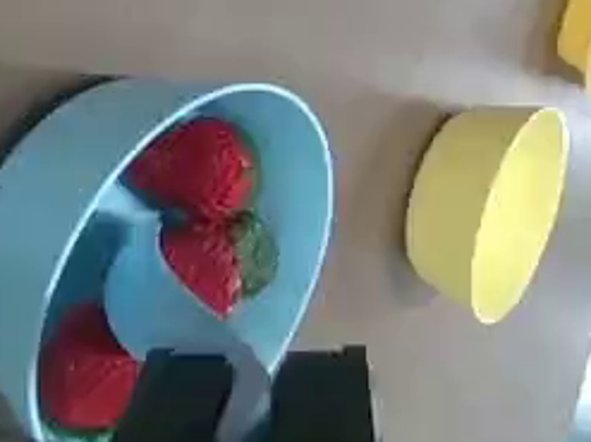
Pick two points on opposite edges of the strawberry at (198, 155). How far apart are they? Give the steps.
True size ≈ 2.9 cm
Edges: (182, 210), (211, 117)
Size in pixels = √((211 − 182)² + (210 − 117)²) = 97 px
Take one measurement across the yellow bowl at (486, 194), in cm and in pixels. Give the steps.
True size ≈ 9.9 cm
Edges: (448, 292), (521, 108)
Size in pixels = √((521 − 448)² + (292 − 108)²) = 198 px
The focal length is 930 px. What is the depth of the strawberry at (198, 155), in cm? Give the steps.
Distance = focal length × true size / size in pixels = 930 × 2.9 / 97 = 27.8 cm
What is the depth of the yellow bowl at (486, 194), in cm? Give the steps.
Distance = focal length × true size / size in pixels = 930 × 9.9 / 198 = 46.5 cm
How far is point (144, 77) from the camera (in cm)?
28.5
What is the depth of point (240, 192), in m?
0.278
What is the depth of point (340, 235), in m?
0.420
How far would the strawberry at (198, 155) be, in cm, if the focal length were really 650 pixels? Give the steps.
Distance = focal length × true size / size in pixels = 650 × 2.9 / 97 = 19.4 cm
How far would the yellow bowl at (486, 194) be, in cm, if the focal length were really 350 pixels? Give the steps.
Distance = focal length × true size / size in pixels = 350 × 9.9 / 198 = 17.5 cm
